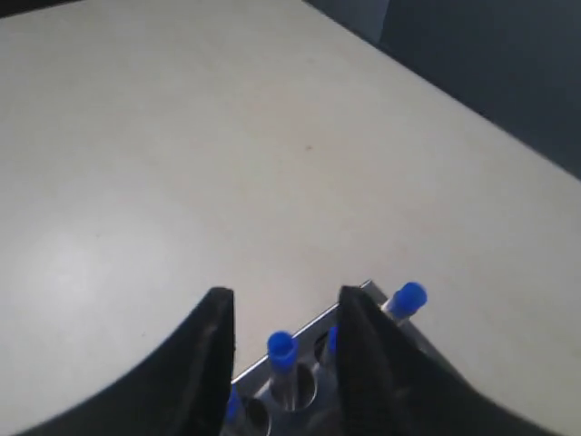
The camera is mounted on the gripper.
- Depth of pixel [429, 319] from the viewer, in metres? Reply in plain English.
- From the lens, pixel [429, 319] is about 0.334 metres away.
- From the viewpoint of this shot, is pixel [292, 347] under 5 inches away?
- No.
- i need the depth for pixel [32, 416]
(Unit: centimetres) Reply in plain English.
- From the lens, pixel [32, 416] is about 26.7 centimetres away.
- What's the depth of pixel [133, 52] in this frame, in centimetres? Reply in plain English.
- Measured from the camera, pixel [133, 52] is 54.3 centimetres away.
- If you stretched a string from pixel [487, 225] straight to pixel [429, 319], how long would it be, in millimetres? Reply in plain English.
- Between pixel [487, 225] and pixel [429, 319], the distance is 118 millimetres.
